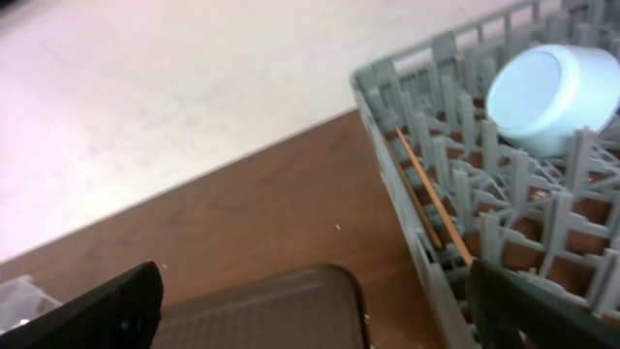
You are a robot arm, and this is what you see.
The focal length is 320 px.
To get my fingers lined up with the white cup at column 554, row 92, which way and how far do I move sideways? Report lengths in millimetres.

229 millimetres right.

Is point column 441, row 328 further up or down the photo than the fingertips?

Down.

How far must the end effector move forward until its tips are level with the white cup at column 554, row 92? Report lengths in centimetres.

Approx. 22.5 centimetres.

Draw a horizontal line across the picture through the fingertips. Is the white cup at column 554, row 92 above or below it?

Above.

